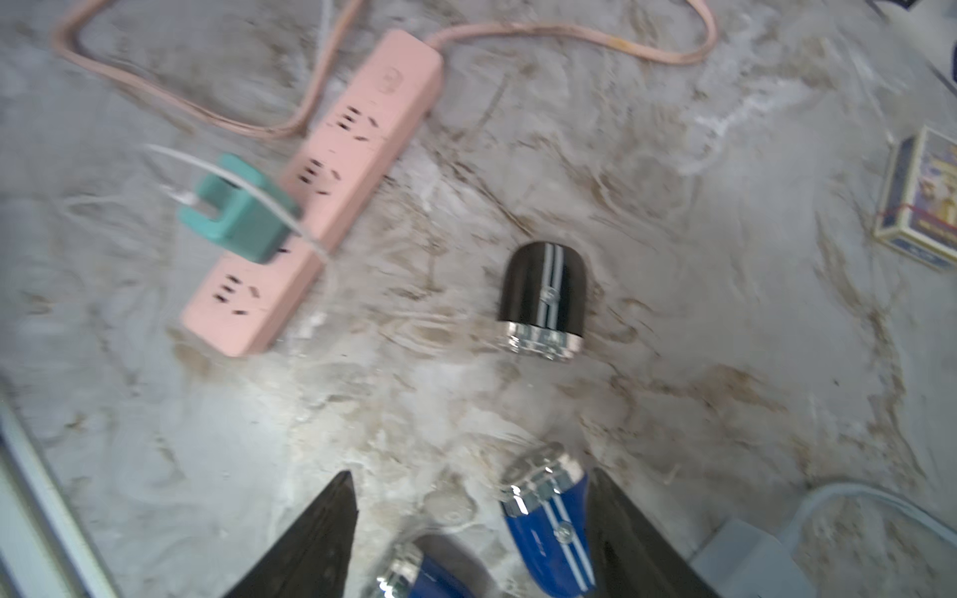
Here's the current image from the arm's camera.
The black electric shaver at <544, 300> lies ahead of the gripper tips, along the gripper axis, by 12.2 cm.
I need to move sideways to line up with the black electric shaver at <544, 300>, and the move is 4.4 cm right.
